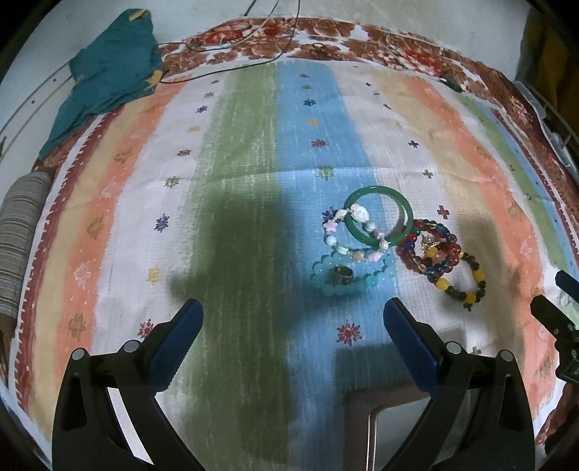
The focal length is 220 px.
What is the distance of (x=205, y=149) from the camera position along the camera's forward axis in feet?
0.89

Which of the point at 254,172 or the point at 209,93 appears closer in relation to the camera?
the point at 254,172

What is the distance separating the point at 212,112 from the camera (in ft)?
1.03

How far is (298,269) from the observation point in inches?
7.92

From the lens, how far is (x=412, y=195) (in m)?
0.24

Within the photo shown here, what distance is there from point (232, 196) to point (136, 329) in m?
0.17

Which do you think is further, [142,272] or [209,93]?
[209,93]

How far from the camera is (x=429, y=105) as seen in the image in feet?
1.16

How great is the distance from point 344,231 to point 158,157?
0.28m

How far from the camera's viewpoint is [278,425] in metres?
0.13

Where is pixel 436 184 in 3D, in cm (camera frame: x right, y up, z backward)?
(19.0, 7.2, -24.4)

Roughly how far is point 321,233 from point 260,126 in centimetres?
19.0

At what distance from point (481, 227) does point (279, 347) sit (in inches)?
11.30

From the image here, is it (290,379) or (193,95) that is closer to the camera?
(290,379)

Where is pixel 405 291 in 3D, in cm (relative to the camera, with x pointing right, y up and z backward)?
(10.7, -5.1, -19.1)

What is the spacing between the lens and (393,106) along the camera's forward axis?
0.33 m

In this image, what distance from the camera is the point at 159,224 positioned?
21.7cm
